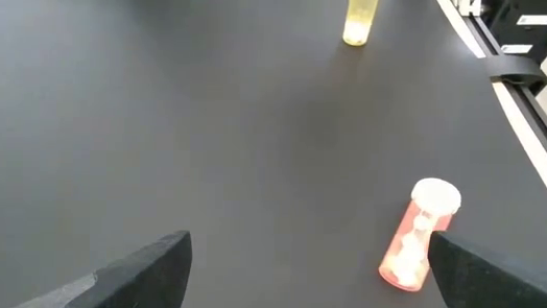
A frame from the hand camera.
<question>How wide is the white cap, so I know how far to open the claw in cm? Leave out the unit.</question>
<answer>2.4</answer>
